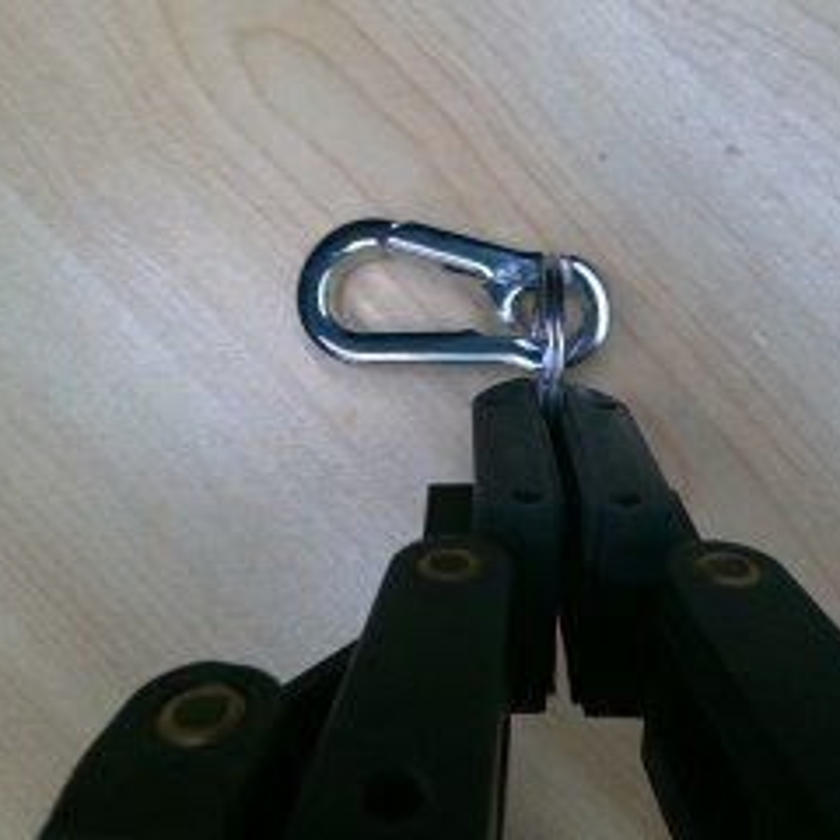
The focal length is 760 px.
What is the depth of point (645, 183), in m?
0.118
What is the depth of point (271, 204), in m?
0.125
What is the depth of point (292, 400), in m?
0.125
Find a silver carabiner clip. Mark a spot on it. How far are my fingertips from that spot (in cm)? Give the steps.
Where the fingertips would meet: pixel (542, 464), depth ≈ 11.2 cm
Silver carabiner clip: pixel (516, 271), depth ≈ 11.7 cm
Ahead = object depth - fingertip depth = 11.7 - 11.2 = 0.5 cm
Right of the fingertips ≈ -0.4 cm
Down from the fingertips ≈ -2.9 cm
Total distance = √(ahead² + right² + down²) = √(0.5² + (-0.4)² + (-2.9)²) = 3.0 cm
